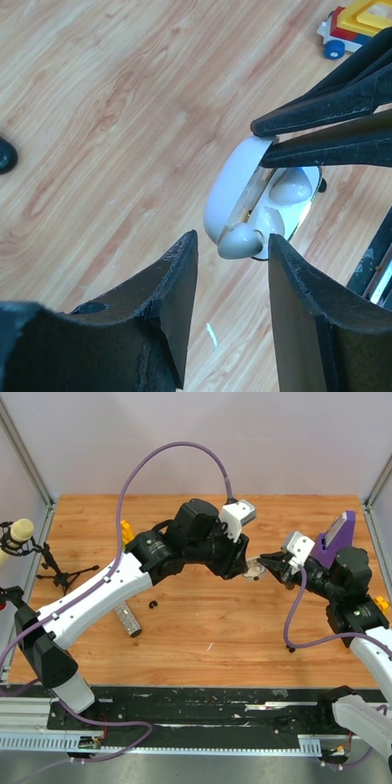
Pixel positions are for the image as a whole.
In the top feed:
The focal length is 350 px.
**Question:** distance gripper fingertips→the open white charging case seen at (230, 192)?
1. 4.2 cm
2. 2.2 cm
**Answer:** 2. 2.2 cm

